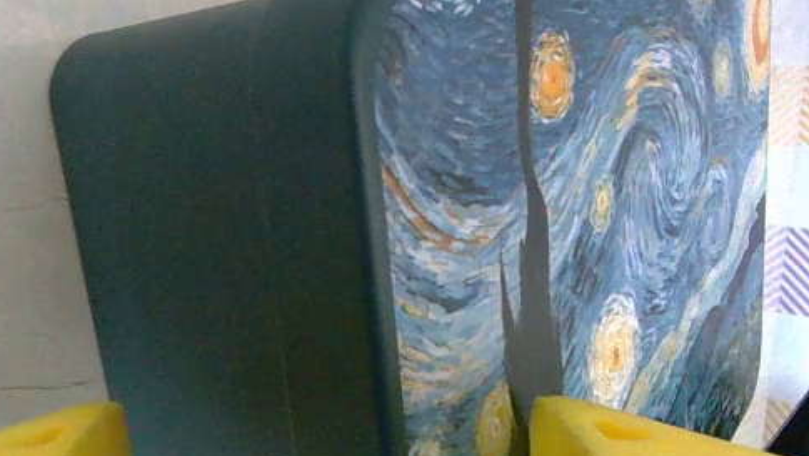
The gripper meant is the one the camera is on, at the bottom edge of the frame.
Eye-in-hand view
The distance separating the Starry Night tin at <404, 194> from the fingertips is 4.2 centimetres.
